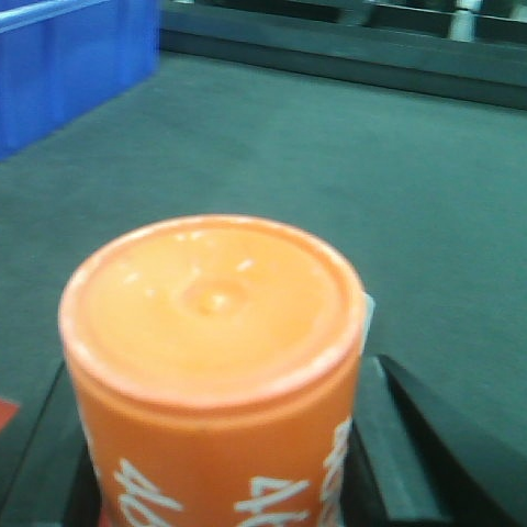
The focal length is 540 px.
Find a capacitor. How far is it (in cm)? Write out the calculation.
Position in the image: (213, 351)
Edge pixels: (69, 371), (358, 371)
Size in the image = 358 − 69 = 289 px
True size ≈ 3.9 cm
Distance from the camera = focal length × true size ÷ size in the image = 540 × 3.9 ÷ 289 = 7.3 cm
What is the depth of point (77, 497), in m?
0.07
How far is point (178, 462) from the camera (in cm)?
7.9
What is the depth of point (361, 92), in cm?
100.4
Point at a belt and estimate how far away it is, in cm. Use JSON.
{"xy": [356, 165], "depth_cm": 74.4}
